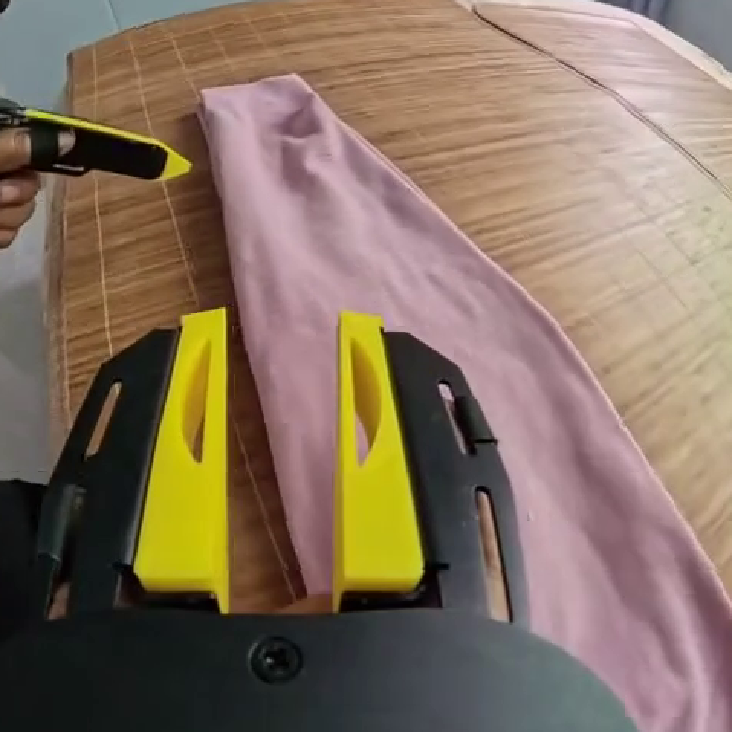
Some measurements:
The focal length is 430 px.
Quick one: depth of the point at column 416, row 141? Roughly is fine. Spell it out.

five hundred eight millimetres

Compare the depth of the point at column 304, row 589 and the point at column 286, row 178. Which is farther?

the point at column 286, row 178

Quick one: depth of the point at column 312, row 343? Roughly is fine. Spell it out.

three hundred thirty-two millimetres

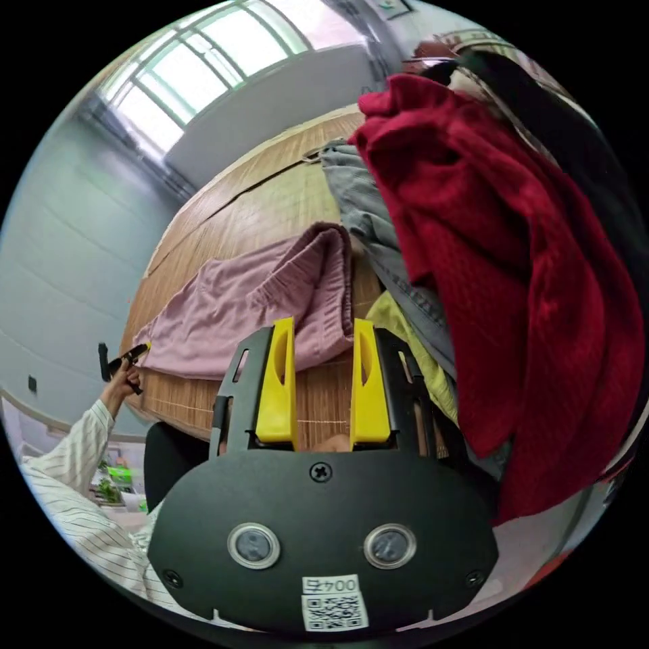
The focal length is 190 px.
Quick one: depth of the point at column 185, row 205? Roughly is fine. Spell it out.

one thousand four hundred sixty millimetres

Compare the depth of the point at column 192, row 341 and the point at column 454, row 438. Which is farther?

the point at column 192, row 341

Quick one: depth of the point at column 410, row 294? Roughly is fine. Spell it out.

two hundred twenty-nine millimetres

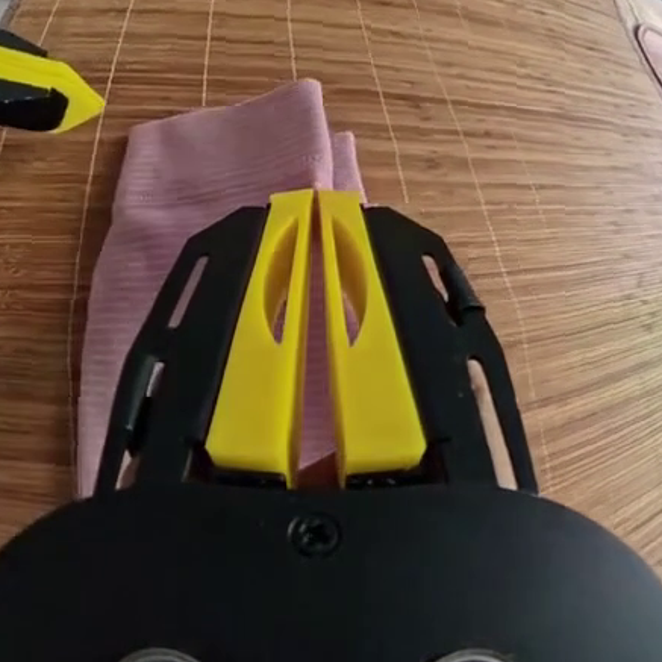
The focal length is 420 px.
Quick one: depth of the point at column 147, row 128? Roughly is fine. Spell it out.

two hundred thirty-six millimetres

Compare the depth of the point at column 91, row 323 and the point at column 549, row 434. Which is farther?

the point at column 549, row 434

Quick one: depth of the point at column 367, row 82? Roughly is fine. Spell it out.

three hundred six millimetres

